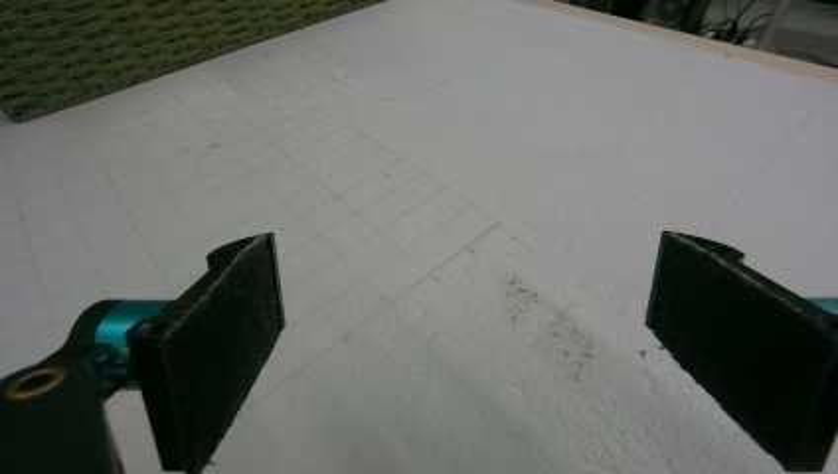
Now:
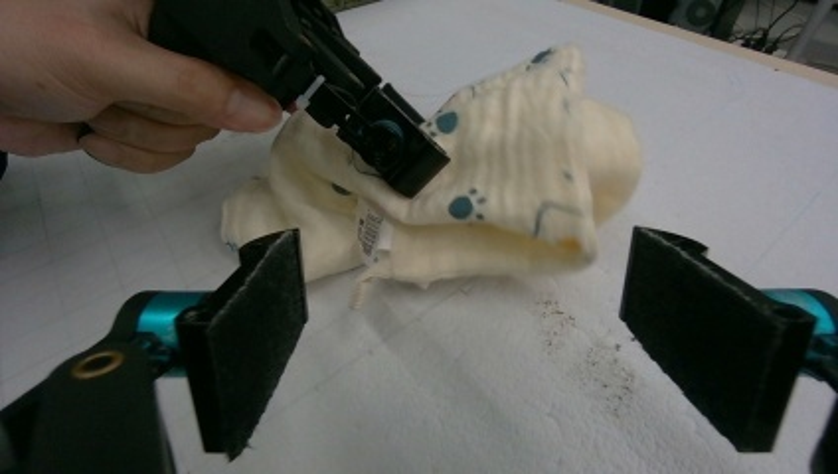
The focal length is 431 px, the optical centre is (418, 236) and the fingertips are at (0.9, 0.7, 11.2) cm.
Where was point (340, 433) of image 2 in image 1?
[318, 414]
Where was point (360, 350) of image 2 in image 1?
[336, 337]
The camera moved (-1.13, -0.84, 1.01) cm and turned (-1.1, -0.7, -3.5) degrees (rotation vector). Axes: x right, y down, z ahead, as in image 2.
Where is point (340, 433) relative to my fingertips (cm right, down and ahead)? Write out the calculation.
Same point in image 1: (318, 414)
Lens distortion: small
Corrected for the turn = (318, 414) rotated by (1.1, 0.7, 3.5) degrees = (314, 398)
Parallax in y = 398 - 433 = -35 px
Pixels from centre = 398 - 236 = 162 px
Depth = (focal length * move down - pixels from centre * move ahead) / parallax = (431 * (-0.84) - 162 * 1.01) / (-35) = (-362.04 - 163.62) / (-35) = -525.66 / (-35) = 15.0 cm
Right of the camera = (x - centre x) * depth / focal length = (340 - 418) * 15.0 / 431 = -2.7 cm
Down from the camera = (y - centre y) * depth / focal length = (433 - 236) * 15.0 / 431 = 6.9 cm
From the fingertips = (right, down, depth) - fingertips = (-2.7, 6.9, 15.0) - (0.9, 0.7, 11.2) = (-3.6, 6.2, 3.8) cm
Is that point where the fingertips would close? no
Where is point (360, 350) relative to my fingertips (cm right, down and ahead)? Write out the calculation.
Same point in image 1: (336, 337)
Lens distortion: small
Corrected for the turn = (336, 337) rotated by (1.1, 0.7, 3.5) degrees = (336, 323)
Parallax in y = 323 - 350 = -27 px
Pixels from centre = 323 - 236 = 87 px
Depth = (focal length * move down - pixels from centre * move ahead) / parallax = (431 * (-0.84) - 87 * 1.01) / (-27) = (-362.04 - 87.87) / (-27) = -449.91 / (-27) = 16.7 cm
Right of the camera = (x - centre x) * depth / focal length = (360 - 418) * 16.7 / 431 = -2.2 cm
Down from the camera = (y - centre y) * depth / focal length = (350 - 236) * 16.7 / 431 = 4.4 cm
From the fingertips = (right, down, depth) - fingertips = (-2.2, 4.4, 16.7) - (0.9, 0.7, 11.2) = (-3.1, 3.7, 5.5) cm
Is that point where the fingertips would close? no
